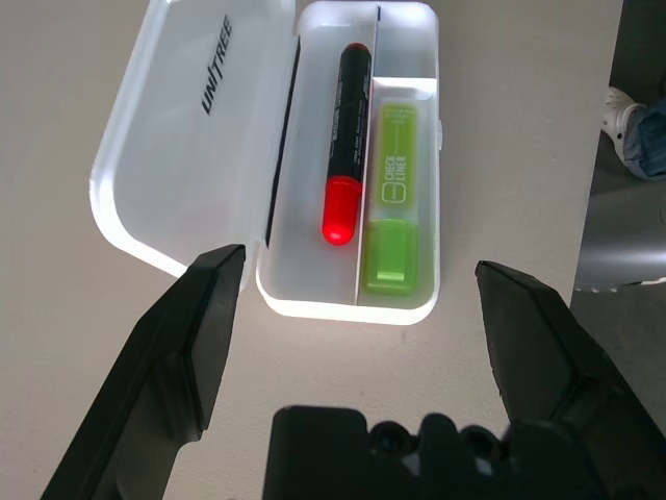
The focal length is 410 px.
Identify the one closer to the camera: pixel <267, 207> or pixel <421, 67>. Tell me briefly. Weighing pixel <267, 207> against pixel <421, 67> for camera distance, the nearer is pixel <267, 207>.
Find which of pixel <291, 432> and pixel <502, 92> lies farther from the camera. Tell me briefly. Given pixel <291, 432> and pixel <502, 92>, the farther one from the lens is pixel <502, 92>.
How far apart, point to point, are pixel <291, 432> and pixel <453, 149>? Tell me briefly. The real-world distance between pixel <291, 432> and pixel <453, 149> is approximately 20.1 centimeters.
